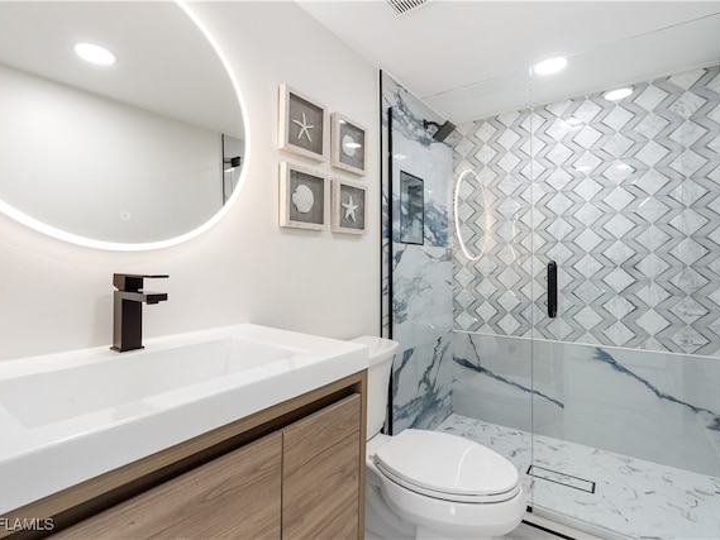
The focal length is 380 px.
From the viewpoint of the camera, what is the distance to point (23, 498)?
1.50 feet

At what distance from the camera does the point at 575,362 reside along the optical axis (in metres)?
2.24

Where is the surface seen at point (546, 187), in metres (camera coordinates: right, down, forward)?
(1.13, -0.50, 2.25)

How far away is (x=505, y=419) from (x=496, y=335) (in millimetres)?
534

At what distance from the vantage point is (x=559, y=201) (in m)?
2.24

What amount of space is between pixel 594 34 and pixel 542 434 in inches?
84.8

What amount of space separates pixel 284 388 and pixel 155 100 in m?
0.95

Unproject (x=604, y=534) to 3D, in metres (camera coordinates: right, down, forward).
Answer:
(1.07, 1.15, 1.62)

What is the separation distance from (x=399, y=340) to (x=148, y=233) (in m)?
1.46

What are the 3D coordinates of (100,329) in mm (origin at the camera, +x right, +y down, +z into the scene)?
(-680, 156, 1018)

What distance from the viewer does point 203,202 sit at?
1251 millimetres

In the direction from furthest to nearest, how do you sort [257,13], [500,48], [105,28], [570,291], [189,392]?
[570,291]
[500,48]
[257,13]
[105,28]
[189,392]

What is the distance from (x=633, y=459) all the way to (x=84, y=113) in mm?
2901

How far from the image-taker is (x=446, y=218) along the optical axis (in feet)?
7.95

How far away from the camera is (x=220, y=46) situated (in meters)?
1.28

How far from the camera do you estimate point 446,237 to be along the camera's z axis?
2436 millimetres

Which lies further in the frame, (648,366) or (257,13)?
(648,366)

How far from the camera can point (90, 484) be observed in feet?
1.71

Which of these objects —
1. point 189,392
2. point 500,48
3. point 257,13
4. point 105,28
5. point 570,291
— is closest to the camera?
point 189,392

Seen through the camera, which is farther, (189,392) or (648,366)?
(648,366)

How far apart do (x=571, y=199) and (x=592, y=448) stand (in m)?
1.47

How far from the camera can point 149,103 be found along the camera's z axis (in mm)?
1137

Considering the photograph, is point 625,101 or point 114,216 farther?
point 625,101
